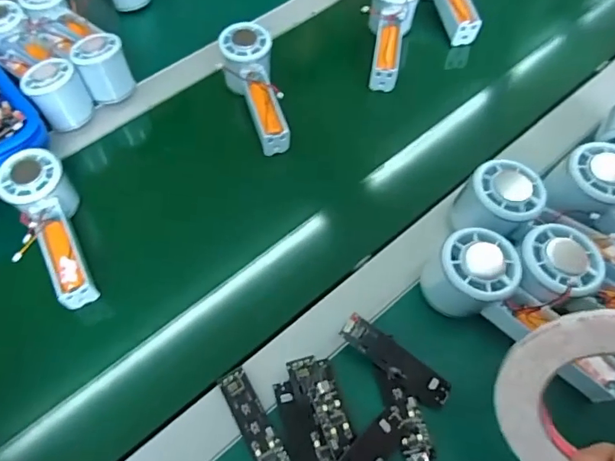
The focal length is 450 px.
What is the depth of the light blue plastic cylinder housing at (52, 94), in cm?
49.8
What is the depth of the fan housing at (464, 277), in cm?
35.5
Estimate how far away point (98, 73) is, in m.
0.496
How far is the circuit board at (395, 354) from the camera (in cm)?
34.6
